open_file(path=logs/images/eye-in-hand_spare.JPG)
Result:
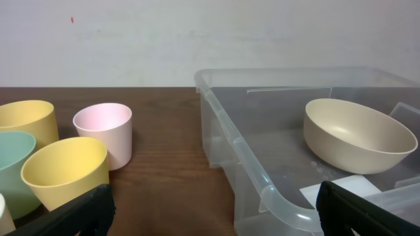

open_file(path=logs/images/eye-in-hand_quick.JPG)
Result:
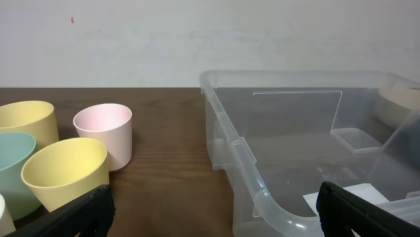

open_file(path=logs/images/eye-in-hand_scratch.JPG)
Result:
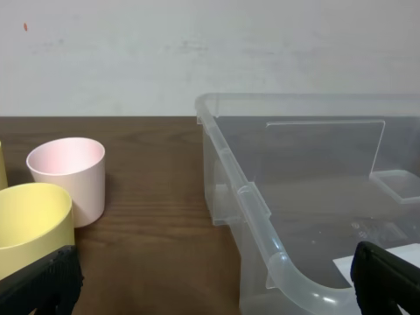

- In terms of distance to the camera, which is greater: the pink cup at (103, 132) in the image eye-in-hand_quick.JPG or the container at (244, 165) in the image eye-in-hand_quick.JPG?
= pink cup
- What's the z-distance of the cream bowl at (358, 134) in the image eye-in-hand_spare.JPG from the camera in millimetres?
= 387
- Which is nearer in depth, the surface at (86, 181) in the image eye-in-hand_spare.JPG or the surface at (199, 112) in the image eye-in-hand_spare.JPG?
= surface at (86, 181) in the image eye-in-hand_spare.JPG
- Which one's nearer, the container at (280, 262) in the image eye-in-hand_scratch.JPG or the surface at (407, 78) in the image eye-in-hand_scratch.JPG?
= container at (280, 262) in the image eye-in-hand_scratch.JPG
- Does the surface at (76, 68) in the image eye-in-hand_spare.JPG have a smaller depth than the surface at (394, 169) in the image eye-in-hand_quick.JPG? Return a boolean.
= False
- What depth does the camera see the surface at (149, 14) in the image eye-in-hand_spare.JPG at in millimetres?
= 499
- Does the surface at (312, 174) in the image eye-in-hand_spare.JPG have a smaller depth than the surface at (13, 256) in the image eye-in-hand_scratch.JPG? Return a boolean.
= False
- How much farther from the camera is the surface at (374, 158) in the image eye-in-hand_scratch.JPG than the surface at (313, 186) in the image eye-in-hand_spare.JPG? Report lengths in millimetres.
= 120
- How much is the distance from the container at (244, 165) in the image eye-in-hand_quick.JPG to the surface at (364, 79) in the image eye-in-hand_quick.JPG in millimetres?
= 391
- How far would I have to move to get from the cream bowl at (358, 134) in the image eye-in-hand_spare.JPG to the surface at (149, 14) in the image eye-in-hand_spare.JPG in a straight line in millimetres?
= 510
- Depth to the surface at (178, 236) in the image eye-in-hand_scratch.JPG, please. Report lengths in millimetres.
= 325
